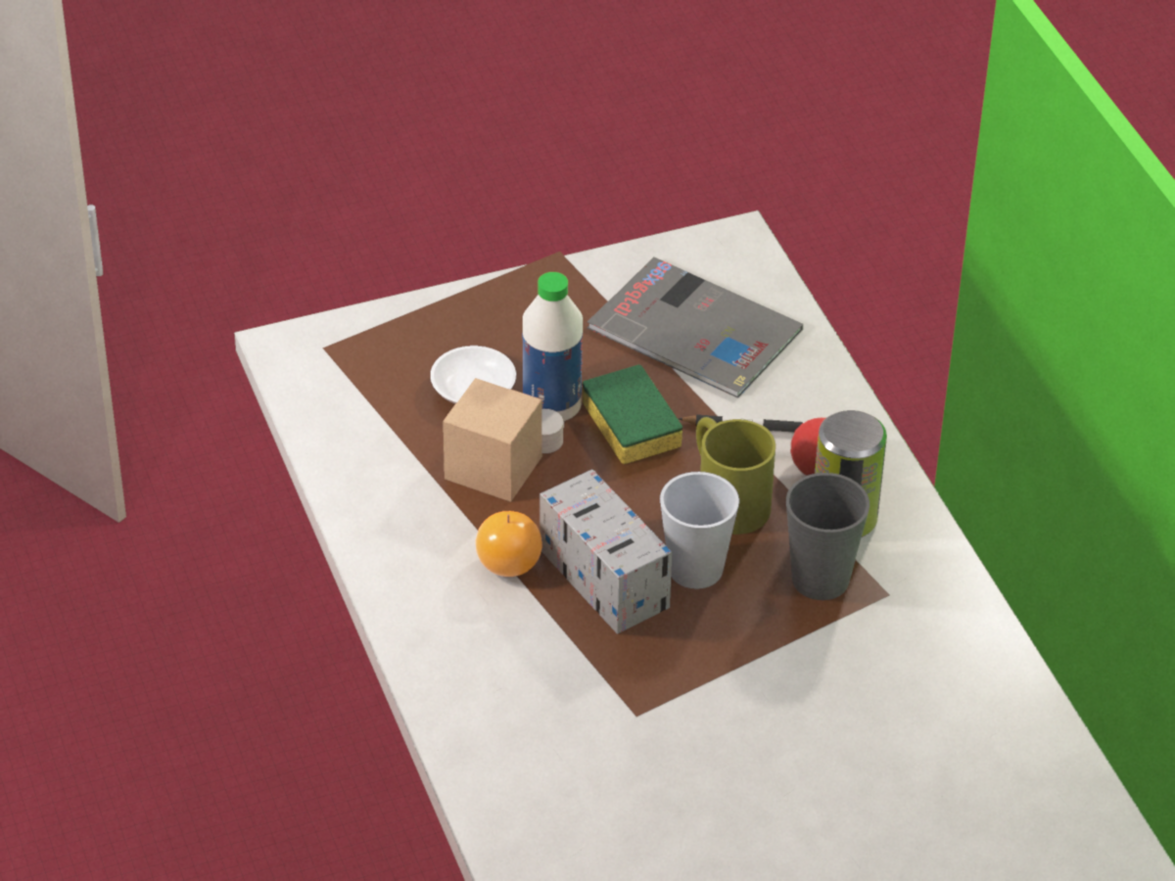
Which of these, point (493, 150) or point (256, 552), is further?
point (493, 150)

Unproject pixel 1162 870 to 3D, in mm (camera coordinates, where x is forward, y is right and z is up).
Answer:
(2832, 515, -385)

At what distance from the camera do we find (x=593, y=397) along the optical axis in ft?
10.567

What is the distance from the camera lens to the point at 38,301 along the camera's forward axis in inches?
160.59

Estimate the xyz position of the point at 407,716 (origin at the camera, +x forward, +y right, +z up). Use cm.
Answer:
(295.1, -16.8, -25.7)

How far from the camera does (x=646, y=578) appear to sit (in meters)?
2.999

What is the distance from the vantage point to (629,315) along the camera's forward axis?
3342 millimetres

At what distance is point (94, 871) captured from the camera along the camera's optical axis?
385.1cm

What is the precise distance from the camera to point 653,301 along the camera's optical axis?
11.020 feet

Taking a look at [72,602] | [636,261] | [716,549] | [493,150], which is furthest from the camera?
[493,150]

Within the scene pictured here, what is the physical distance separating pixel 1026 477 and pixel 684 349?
21.60 inches

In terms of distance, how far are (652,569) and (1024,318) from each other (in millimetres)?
744

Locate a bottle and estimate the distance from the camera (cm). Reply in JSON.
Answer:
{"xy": [553, 347], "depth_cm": 316.4}

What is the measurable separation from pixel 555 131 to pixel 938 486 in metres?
1.214

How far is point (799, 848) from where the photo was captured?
9.333 ft

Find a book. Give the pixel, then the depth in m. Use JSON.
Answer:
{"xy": [695, 326], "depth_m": 3.331}

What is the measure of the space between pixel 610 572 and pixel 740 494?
179 mm

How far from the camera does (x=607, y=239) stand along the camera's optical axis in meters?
4.713
